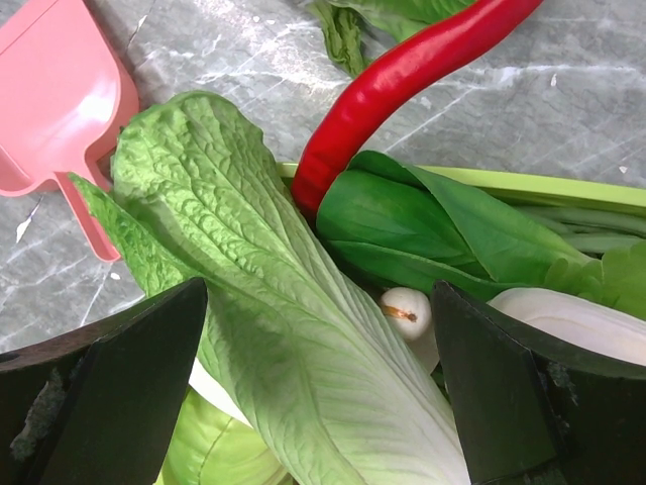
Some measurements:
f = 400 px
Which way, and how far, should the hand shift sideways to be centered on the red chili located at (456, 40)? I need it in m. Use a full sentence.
Measured sideways from the fingers, the position of the red chili located at (456, 40) is 0.050 metres to the right.
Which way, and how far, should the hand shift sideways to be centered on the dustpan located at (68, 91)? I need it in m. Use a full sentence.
Measured sideways from the fingers, the position of the dustpan located at (68, 91) is 0.197 metres to the left.
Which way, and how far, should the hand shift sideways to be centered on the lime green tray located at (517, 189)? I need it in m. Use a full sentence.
Measured sideways from the fingers, the position of the lime green tray located at (517, 189) is 0.099 metres to the right.
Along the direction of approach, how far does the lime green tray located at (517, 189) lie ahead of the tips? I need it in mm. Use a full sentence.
Counting only the direction the gripper points, the lime green tray located at (517, 189) is ahead of the jaw tips by 67 millimetres.
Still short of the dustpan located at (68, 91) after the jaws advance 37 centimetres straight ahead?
no
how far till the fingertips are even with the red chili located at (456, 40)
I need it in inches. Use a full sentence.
In the gripper's forward direction, the gap from the tips to the red chili located at (456, 40) measures 2.5 inches.
